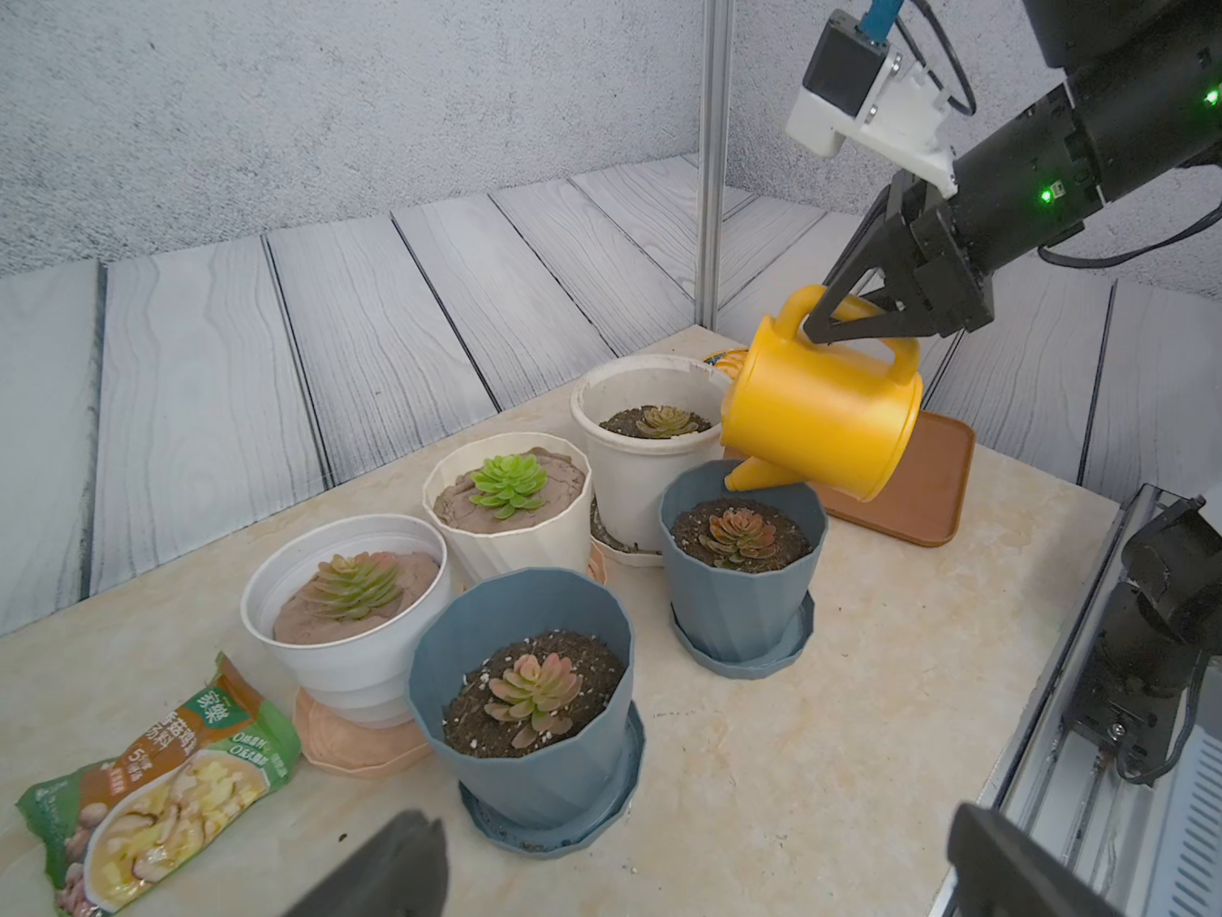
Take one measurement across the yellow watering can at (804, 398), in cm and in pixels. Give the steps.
True span: about 11.9 cm
Opposite edges: (736, 371), (908, 441)
Apparent span = sqrt((908 - 736)^2 + (441 - 371)^2) = 186 px
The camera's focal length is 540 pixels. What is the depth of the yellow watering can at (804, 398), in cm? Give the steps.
Depth = focal length * true span / apparent span = 540 * 11.9 / 186 = 34.5 cm
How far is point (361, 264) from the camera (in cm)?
59.4
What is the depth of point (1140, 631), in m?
0.451
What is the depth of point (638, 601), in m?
0.526
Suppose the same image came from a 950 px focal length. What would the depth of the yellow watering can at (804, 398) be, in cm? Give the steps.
Depth = focal length * true span / apparent span = 950 * 11.9 / 186 = 60.8 cm
